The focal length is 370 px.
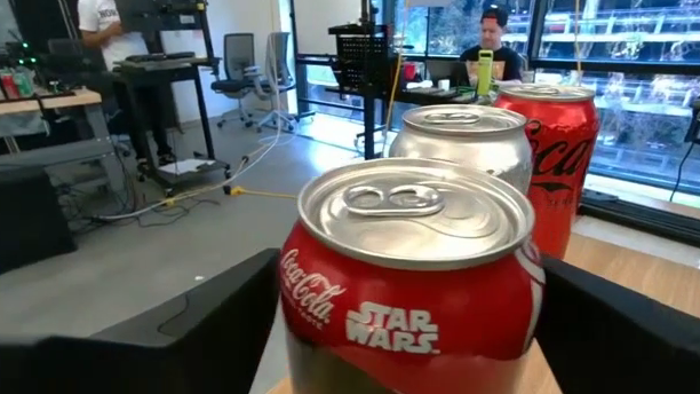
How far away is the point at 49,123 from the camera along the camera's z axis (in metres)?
2.34

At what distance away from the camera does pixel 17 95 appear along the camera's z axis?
6.664ft

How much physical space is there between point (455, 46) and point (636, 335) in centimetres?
375.4

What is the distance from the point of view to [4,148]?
234.1 cm

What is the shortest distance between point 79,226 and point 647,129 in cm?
409.3

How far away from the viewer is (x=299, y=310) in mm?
81

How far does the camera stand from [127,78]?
2.54 m

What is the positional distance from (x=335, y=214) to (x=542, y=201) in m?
0.18

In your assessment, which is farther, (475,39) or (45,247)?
(475,39)

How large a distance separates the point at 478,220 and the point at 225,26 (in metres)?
4.66

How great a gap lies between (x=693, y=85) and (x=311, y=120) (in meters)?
3.48

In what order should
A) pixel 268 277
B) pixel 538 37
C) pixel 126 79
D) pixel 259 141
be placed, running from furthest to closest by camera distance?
pixel 259 141 → pixel 538 37 → pixel 126 79 → pixel 268 277

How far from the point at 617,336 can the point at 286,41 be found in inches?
182.21

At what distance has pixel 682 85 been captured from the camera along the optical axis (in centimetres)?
257.7

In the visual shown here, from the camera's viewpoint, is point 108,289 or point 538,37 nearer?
point 108,289

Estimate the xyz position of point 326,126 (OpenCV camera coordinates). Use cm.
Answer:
(-26.9, -81.0, 429.4)

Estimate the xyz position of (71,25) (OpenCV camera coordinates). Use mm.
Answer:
(-2173, -1334, 2896)

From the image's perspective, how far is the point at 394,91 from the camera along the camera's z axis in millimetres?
2159

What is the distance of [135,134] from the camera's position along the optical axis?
302.7cm

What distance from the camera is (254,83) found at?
423.7 cm

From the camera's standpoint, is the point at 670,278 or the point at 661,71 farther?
the point at 661,71

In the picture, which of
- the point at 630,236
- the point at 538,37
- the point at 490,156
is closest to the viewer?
the point at 490,156

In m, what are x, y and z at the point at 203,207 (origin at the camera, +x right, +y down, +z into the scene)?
(-1.067, 0.079, 2.692)
